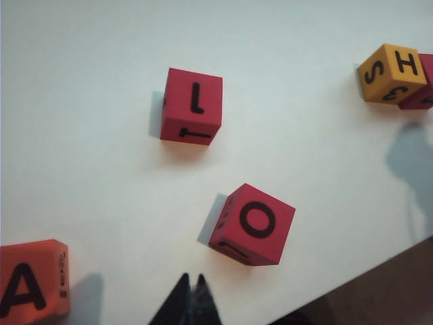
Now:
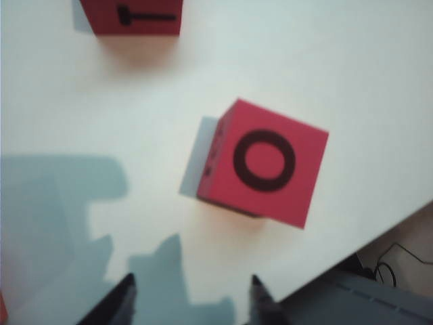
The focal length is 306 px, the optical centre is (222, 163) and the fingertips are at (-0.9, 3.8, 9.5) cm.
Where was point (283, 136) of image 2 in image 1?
[269, 207]
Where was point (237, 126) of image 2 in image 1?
[242, 198]
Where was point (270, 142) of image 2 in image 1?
[261, 209]
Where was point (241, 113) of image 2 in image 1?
[245, 191]
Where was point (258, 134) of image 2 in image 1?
[255, 204]
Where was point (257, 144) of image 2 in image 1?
[254, 209]
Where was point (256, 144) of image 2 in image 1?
[253, 209]
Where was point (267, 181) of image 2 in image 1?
[258, 232]
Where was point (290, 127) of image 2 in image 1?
[273, 202]
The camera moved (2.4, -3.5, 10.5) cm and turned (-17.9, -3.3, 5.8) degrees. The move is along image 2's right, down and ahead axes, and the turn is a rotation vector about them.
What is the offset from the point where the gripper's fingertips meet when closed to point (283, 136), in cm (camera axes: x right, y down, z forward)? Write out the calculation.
Same point in image 1: (269, 207)
Lens distortion: small
Without the rotation = (269, 207) rotated by (17.9, 3.3, -5.8) degrees = (287, 105)
Disparity in y = 105 − 136 = -31 px
Pixels from centre = 105 − 163 = -58 px
Depth = (focal length × move down − pixels from centre × move ahead) / disparity = (306 × (-3.5) − (-58) × 10.5) / (-31) = (-1071 − (-609)) / (-31) = -462 / (-31) = 14.9 cm
Right of the camera = (x − centre x) × depth / focal length = (283 − 222) × 14.9 / 306 = 3.0 cm
Down from the camera = (y − centre y) × depth / focal length = (136 − 163) × 14.9 / 306 = -1.3 cm
Offset = (right, down, depth) − fingertips = (3.0, -1.3, 14.9) − (-0.9, 3.8, 9.5) = (3.9, -5.1, 5.4) cm
Is that point where the fingertips would close? no
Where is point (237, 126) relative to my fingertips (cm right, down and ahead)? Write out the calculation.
Same point in image 1: (242, 198)
Lens distortion: small
Without the rotation = (242, 198) rotated by (17.9, 3.3, -5.8) degrees = (259, 98)
Disparity in y = 98 − 126 = -28 px
Pixels from centre = 98 − 163 = -65 px
Depth = (focal length × move down − pixels from centre × move ahead) / disparity = (306 × (-3.5) − (-65) × 10.5) / (-28) = (-1071 − (-682.5)) / (-28) = -388.5 / (-28) = 13.9 cm
Right of the camera = (x − centre x) × depth / focal length = (237 − 222) × 13.9 / 306 = 0.7 cm
Down from the camera = (y − centre y) × depth / focal length = (126 − 163) × 13.9 / 306 = -1.7 cm
Offset = (right, down, depth) − fingertips = (0.7, -1.7, 13.9) − (-0.9, 3.8, 9.5) = (1.6, -5.5, 4.4) cm
Is that point where the fingertips would close? no
